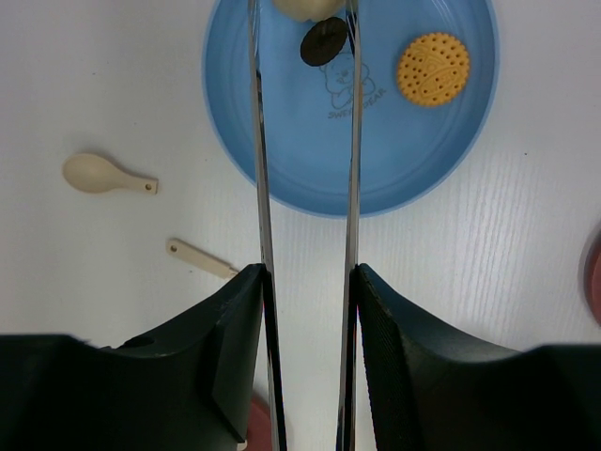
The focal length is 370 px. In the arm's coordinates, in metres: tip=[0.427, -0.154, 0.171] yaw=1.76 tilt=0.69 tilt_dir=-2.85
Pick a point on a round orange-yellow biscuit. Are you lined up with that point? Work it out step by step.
Round orange-yellow biscuit: pixel (433, 70)
Where the gripper would land, going straight down: (324, 220)
Error right in the image: about 0.075 m
Error up in the image: about 0.104 m
Image right, in the arm's axes = (cos(yaw), sin(yaw)) = (cos(1.76), sin(1.76)) = (-0.188, 0.982)
Image up, in the arm's axes = (-sin(yaw), cos(yaw)) = (-0.982, -0.188)
Move = error right * image right + error up * image up = 0.075 * (-0.188, 0.982) + 0.104 * (-0.982, -0.188) = (-0.116, 0.054) m
New position = tip + move = (0.427, -0.154) + (-0.116, 0.054) = (0.311, -0.100) m
Length of the move = sqrt((-0.116)^2 + 0.054^2) = 0.128 m
Lined up (within 0.02 m)? 0.128 >= 0.02, so no
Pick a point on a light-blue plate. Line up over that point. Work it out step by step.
Light-blue plate: pixel (414, 145)
Where the gripper would land, going straight down: (324, 220)
Error right in the image: about 0.065 m
Error up in the image: about 0.055 m
Image right, in the arm's axes = (cos(yaw), sin(yaw)) = (cos(1.76), sin(1.76)) = (-0.188, 0.982)
Image up, in the arm's axes = (-sin(yaw), cos(yaw)) = (-0.982, -0.188)
Move = error right * image right + error up * image up = 0.065 * (-0.188, 0.982) + 0.055 * (-0.982, -0.188) = (-0.066, 0.053) m
New position = tip + move = (0.427, -0.154) + (-0.066, 0.053) = (0.361, -0.101) m
Length of the move = sqrt((-0.066)^2 + 0.053^2) = 0.085 m
Lined up to begin with (within 0.02 m)? 0.085 >= 0.02, so no
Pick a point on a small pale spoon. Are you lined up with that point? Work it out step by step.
Small pale spoon: pixel (88, 173)
Where the gripper would land, going straight down: (324, 220)
Error right in the image: about -0.197 m
Error up in the image: about 0.036 m
Image right, in the arm's axes = (cos(yaw), sin(yaw)) = (cos(1.76), sin(1.76)) = (-0.188, 0.982)
Image up, in the arm's axes = (-sin(yaw), cos(yaw)) = (-0.982, -0.188)
Move = error right * image right + error up * image up = -0.197 * (-0.188, 0.982) + 0.036 * (-0.982, -0.188) = (0.002, -0.200) m
New position = tip + move = (0.427, -0.154) + (0.002, -0.200) = (0.429, -0.354) m
Length of the move = sqrt(0.002^2 + (-0.200)^2) = 0.200 m
Lined up (within 0.02 m)? 0.200 >= 0.02, so no
